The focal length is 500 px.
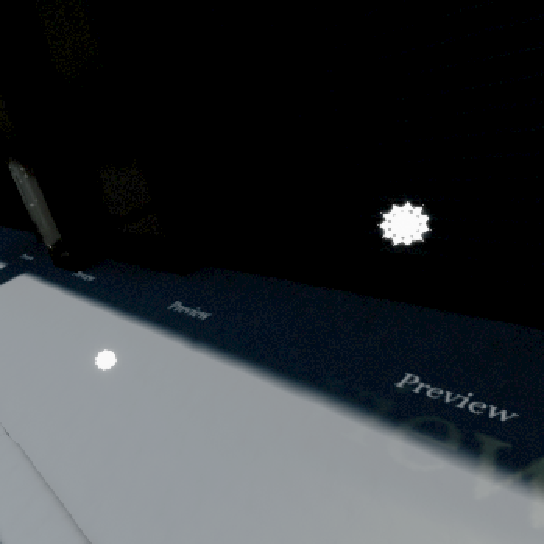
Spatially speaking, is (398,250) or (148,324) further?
(148,324)

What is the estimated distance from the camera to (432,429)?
2.85 metres

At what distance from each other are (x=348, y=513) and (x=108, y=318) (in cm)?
342

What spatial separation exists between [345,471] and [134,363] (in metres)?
2.13

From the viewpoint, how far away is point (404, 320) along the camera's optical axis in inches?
151

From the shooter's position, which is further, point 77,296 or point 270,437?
point 77,296

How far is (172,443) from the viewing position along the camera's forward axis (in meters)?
3.16

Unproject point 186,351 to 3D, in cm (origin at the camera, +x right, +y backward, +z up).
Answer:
(-74, -415, -67)

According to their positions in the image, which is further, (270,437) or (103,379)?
(103,379)

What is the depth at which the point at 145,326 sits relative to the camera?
4.73 m

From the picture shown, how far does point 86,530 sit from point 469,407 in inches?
85.9

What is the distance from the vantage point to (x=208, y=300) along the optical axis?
16.2 ft

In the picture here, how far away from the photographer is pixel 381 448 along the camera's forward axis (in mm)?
2813

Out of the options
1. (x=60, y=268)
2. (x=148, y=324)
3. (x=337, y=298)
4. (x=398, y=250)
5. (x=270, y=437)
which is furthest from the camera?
(x=60, y=268)

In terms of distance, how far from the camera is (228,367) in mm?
3795

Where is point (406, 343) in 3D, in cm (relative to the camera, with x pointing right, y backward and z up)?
(86, -359, -48)

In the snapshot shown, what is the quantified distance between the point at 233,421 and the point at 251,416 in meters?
0.12

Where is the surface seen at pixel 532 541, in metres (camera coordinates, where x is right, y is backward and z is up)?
(0.99, -2.23, -1.06)

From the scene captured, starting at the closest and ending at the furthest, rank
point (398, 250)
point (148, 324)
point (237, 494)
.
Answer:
1. point (237, 494)
2. point (398, 250)
3. point (148, 324)

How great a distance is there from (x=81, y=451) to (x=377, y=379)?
6.56 ft

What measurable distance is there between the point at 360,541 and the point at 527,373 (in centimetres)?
141

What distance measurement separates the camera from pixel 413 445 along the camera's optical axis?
9.11ft

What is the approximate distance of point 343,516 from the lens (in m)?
2.47
